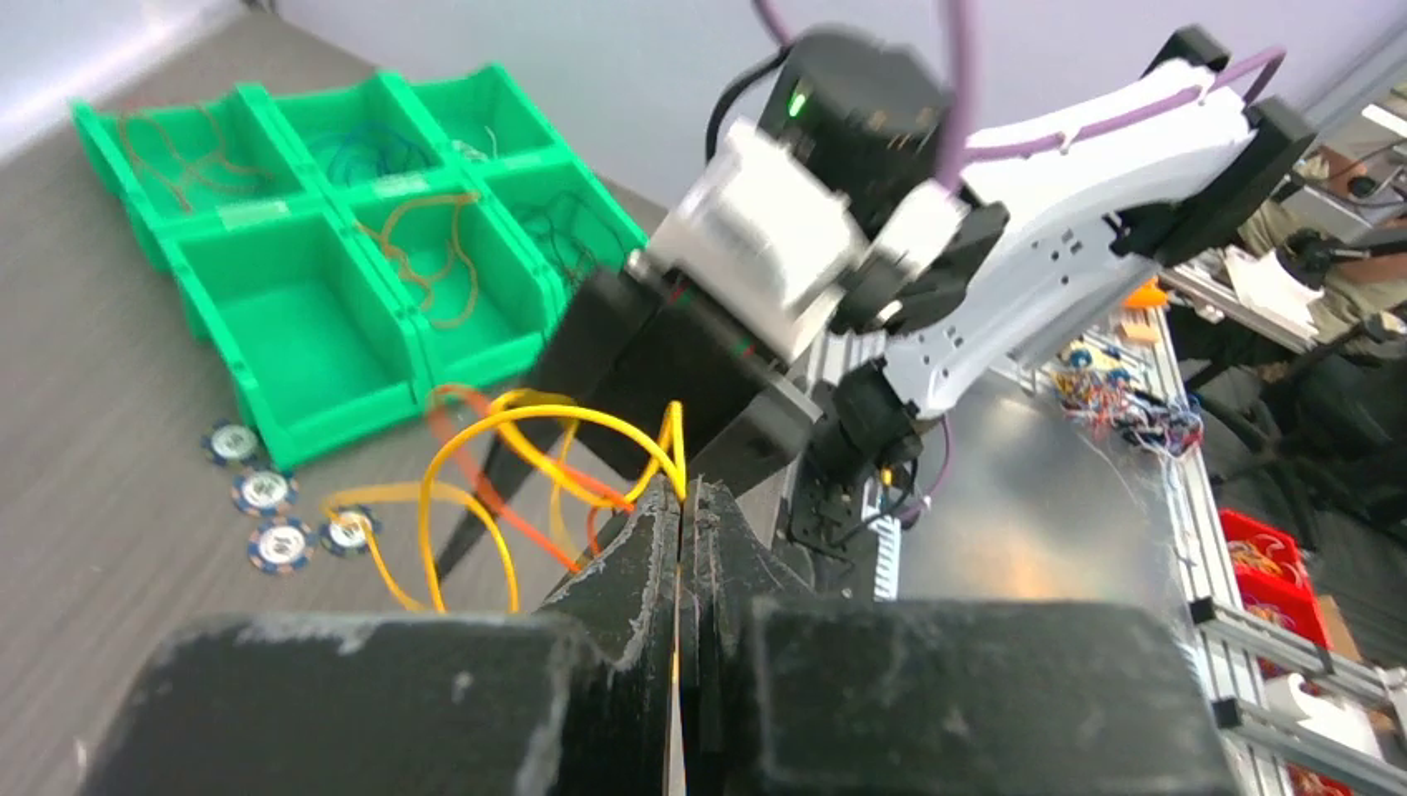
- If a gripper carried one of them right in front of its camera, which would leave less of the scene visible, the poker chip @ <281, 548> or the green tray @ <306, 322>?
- the green tray
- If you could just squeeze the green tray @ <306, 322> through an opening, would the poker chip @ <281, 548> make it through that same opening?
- yes
